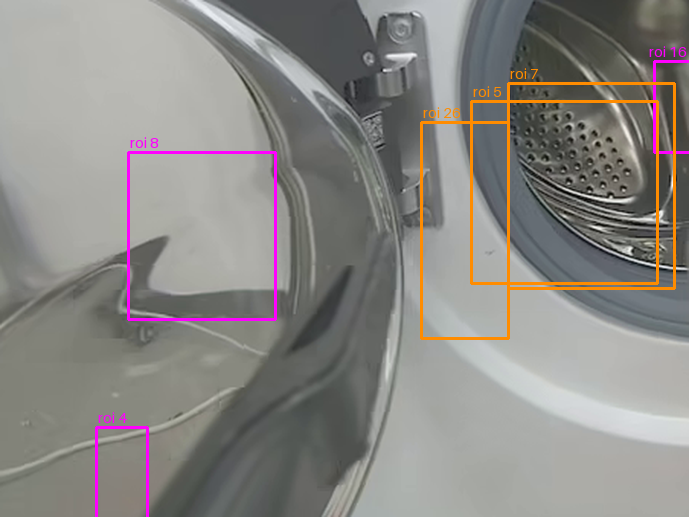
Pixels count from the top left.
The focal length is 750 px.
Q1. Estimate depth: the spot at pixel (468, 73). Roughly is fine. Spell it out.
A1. Four hundred sixty-four millimetres

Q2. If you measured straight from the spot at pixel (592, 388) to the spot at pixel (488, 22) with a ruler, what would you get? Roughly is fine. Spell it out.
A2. Two hundred seventy-three millimetres

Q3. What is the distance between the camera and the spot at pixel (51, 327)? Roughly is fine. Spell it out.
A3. Three hundred twenty millimetres

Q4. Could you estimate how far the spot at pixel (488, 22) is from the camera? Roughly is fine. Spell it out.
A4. Four hundred forty-five millimetres

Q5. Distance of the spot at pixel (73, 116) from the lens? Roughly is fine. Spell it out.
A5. Two hundred ninety-four millimetres

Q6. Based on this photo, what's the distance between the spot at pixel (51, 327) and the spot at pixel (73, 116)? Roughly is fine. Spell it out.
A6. Eighty millimetres

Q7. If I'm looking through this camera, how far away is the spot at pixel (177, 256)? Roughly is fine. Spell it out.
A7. Three hundred thirty-six millimetres

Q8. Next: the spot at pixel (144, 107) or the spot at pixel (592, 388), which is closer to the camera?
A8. The spot at pixel (144, 107)

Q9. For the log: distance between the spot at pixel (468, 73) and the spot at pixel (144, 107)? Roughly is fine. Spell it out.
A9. Two hundred twenty-five millimetres

